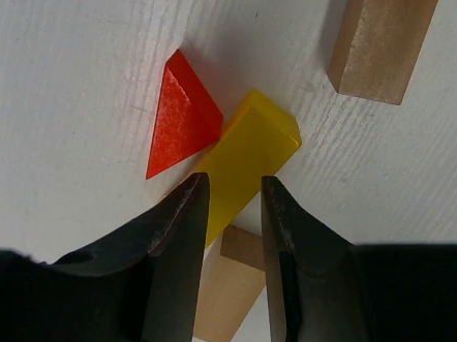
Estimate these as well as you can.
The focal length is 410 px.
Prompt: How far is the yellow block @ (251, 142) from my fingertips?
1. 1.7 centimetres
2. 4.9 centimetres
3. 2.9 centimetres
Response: 1. 1.7 centimetres

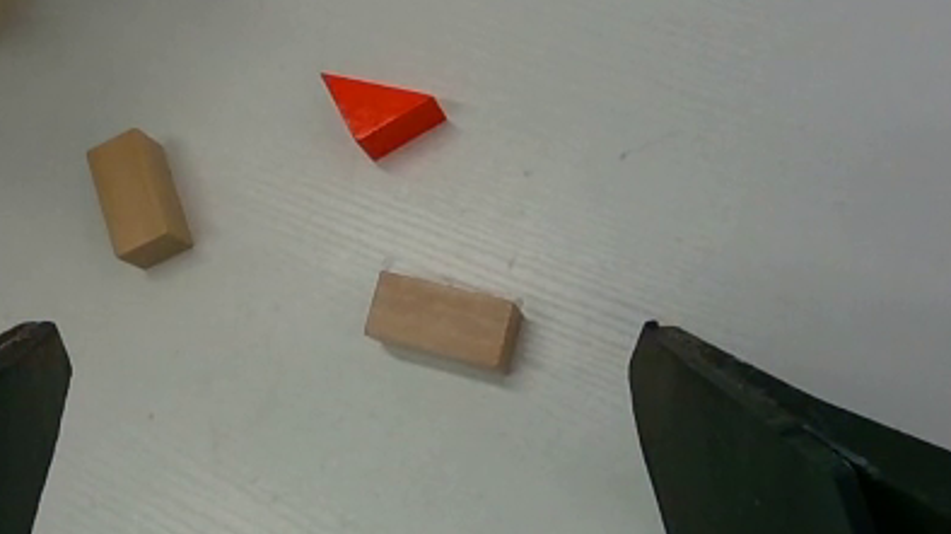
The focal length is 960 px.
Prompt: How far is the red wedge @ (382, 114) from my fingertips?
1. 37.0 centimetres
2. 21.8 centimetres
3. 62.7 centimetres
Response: 2. 21.8 centimetres

